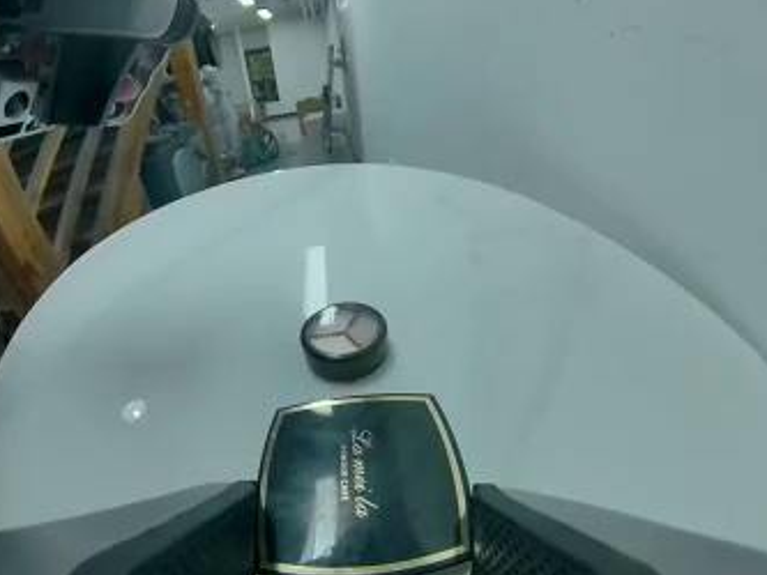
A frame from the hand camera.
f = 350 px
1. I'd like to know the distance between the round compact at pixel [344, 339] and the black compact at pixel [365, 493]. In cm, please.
approx 10.3cm
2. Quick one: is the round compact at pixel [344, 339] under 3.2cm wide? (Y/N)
N
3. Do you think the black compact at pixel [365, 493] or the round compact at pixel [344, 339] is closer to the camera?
Looks like the black compact.
